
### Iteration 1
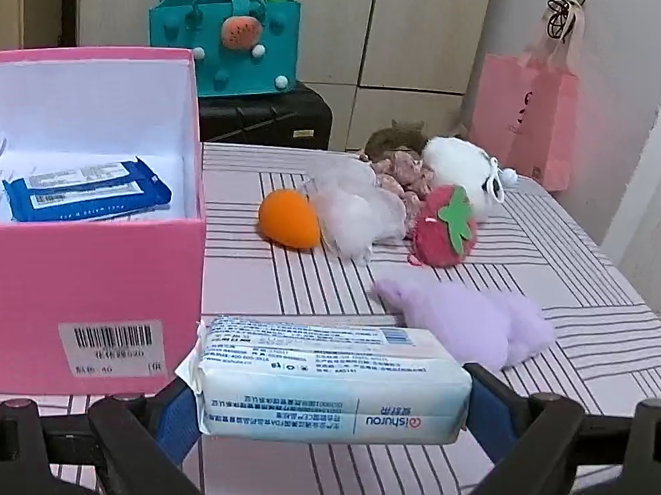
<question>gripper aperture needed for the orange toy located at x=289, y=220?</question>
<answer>Approximately 0.047 metres.</answer>

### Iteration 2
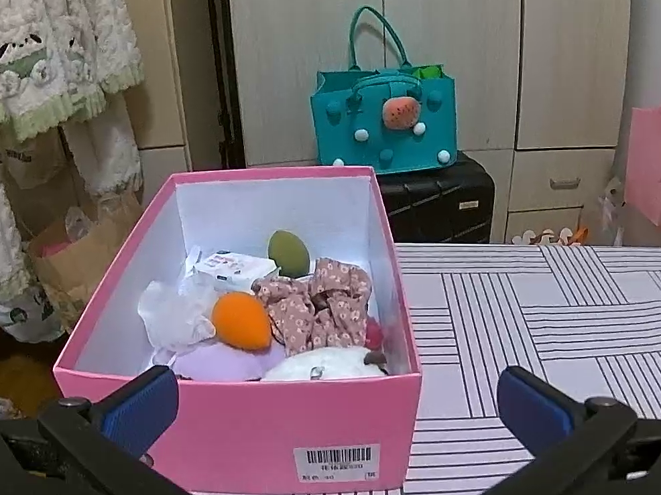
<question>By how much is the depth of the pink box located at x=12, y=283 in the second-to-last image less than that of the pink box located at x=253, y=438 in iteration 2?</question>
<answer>0.081 metres.</answer>
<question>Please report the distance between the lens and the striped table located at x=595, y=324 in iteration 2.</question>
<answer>Approximately 0.429 metres.</answer>
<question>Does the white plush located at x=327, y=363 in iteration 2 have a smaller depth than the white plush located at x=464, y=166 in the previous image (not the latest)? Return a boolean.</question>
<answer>True</answer>
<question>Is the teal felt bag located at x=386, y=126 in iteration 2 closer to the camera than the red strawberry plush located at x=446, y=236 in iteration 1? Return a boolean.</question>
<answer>False</answer>
